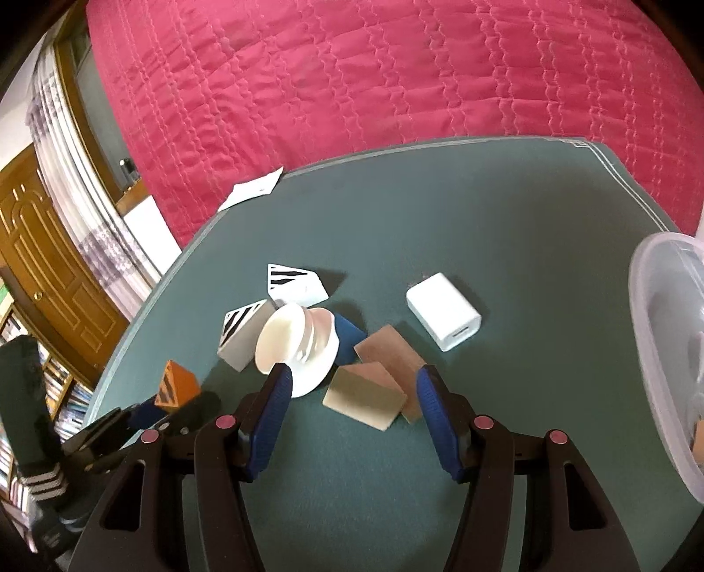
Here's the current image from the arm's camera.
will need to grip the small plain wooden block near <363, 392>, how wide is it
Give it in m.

Around 0.038 m

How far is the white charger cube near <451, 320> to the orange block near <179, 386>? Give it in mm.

Around 189 mm

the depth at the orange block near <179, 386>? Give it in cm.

Around 16.0 cm

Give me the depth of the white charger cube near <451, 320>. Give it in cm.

Around 15.0 cm

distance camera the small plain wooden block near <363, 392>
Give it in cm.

Around 13.2 cm

